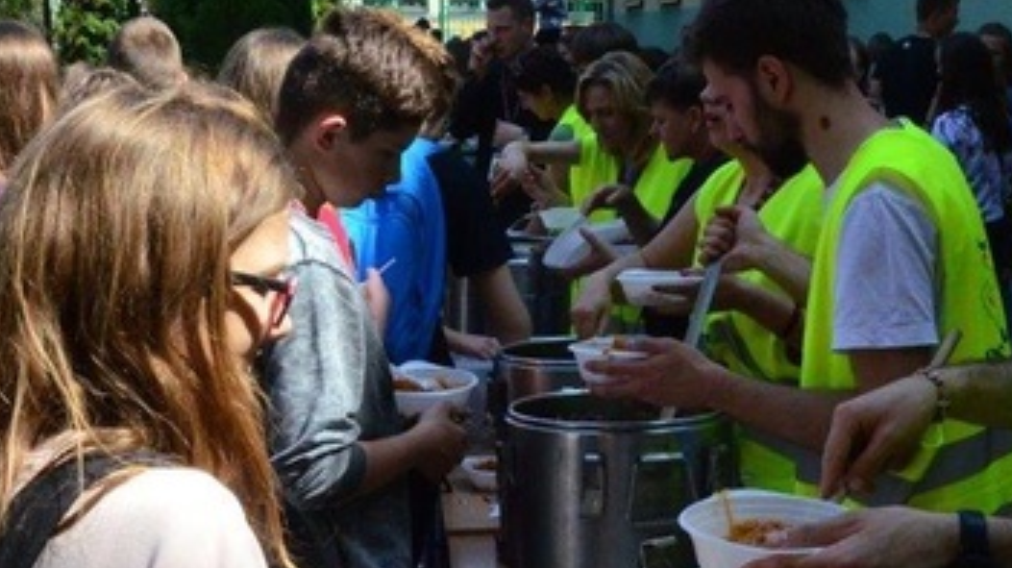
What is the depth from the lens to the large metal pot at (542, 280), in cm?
622.9
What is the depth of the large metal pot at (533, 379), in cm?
308.4
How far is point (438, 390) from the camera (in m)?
3.23
